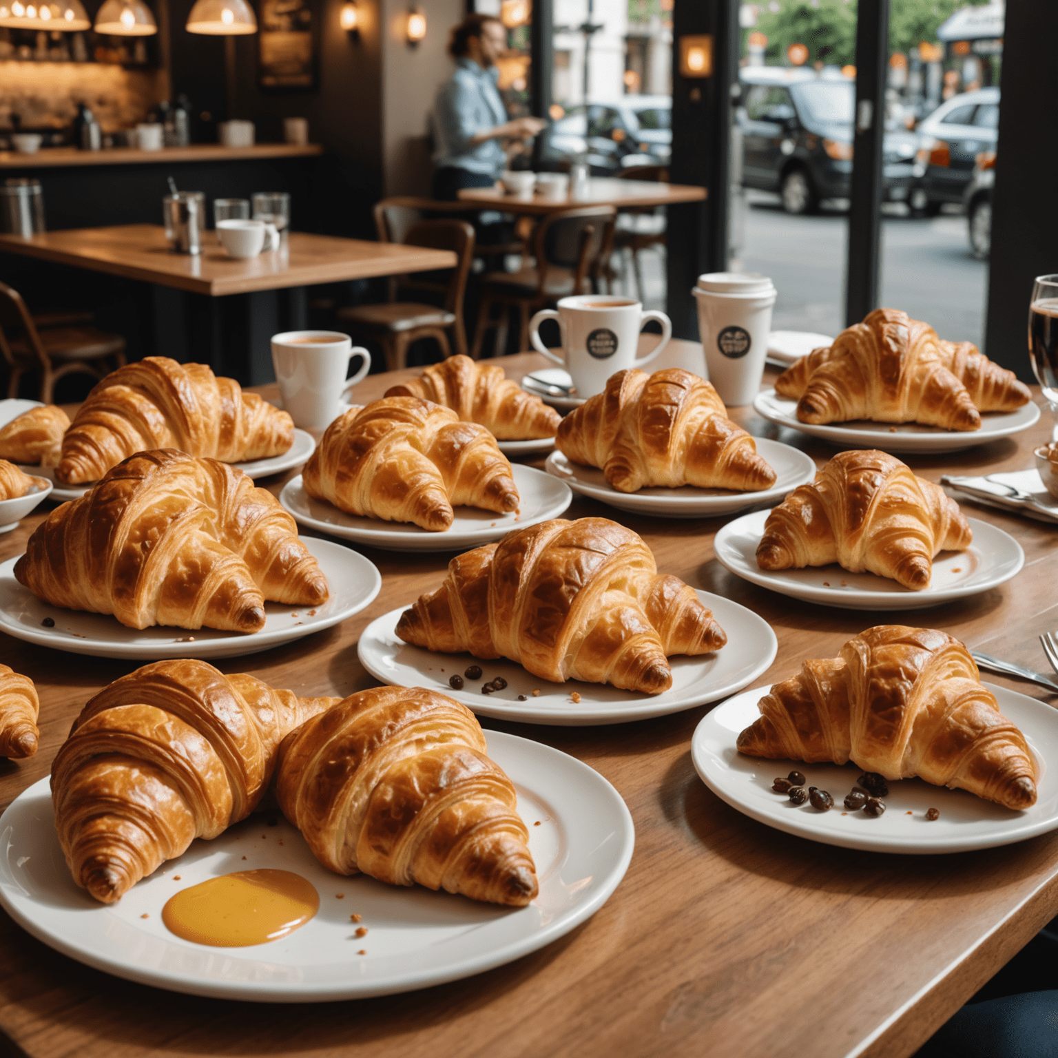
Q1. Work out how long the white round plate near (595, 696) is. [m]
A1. Estimated 0.220m.

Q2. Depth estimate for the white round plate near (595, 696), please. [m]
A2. About 0.966m.

